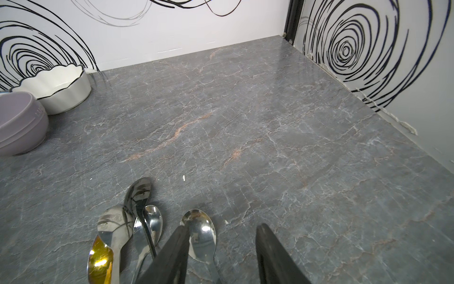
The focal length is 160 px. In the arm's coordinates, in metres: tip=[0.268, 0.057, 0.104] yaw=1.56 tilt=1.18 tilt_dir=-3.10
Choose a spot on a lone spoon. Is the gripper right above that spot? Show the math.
Lone spoon: pixel (200, 236)
Going straight down, the gripper lands at: (234, 257)
Offset right in the picture: about -0.037 m
Offset up in the picture: about 0.018 m
Picture right, in the arm's axes = (cos(yaw), sin(yaw)) = (cos(1.56), sin(1.56)) = (0.011, 1.000)
Picture up, in the arm's axes = (-sin(yaw), cos(yaw)) = (-1.000, 0.011)
Move = offset right * picture right + offset up * picture up = -0.037 * (0.011, 1.000) + 0.018 * (-1.000, 0.011) = (-0.018, -0.037) m
Target = tip + move = (0.268, 0.057) + (-0.018, -0.037) = (0.250, 0.020) m
Distance to move = sqrt((-0.018)^2 + (-0.037)^2) = 0.041 m
Lined up (within 0.02 m)? 0.041 >= 0.02, so no
